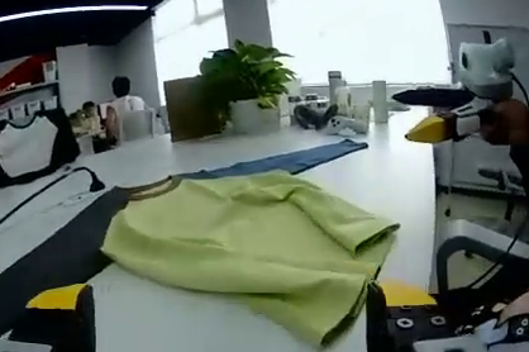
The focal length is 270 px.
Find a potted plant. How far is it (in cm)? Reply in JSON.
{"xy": [244, 77], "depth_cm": 95.1}
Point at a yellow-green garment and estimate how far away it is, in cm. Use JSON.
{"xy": [270, 241], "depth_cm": 27.1}
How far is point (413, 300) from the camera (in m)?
0.077
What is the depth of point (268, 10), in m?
2.487
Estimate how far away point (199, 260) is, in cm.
24.3
